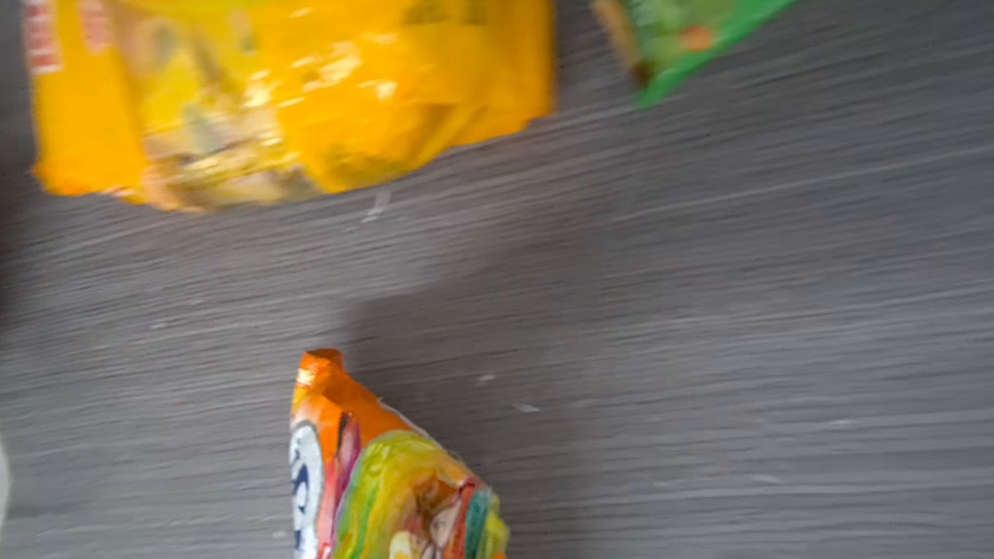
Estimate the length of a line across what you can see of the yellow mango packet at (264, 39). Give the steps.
Real size ≈ 16.7 cm
Opposite edges: (25, 39), (551, 39)
Size in pixels = 551 − 25 = 526 px
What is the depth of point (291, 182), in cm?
17.0
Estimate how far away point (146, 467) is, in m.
0.237
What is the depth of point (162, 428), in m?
0.233
